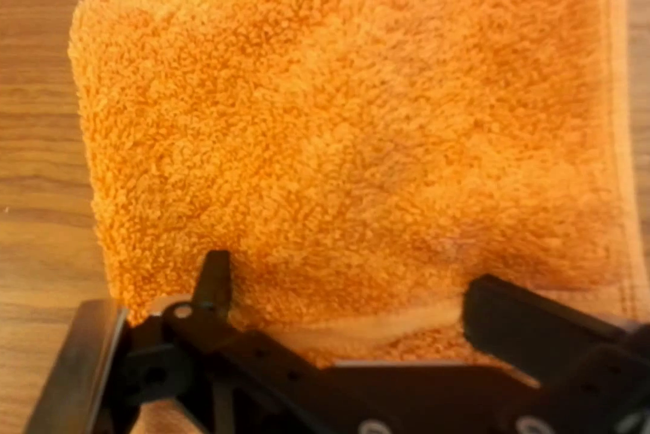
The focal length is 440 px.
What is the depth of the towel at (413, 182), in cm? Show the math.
Real size ≈ 20.1 cm
Edges: (91, 182), (632, 182)
Apparent size = 632 − 91 = 541 px
Distance from the camera = focal length × real size ÷ apparent size = 440 × 20.1 ÷ 541 = 16.3 cm
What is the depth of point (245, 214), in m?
0.170
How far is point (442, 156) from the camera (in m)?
0.161
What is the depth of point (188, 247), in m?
0.175
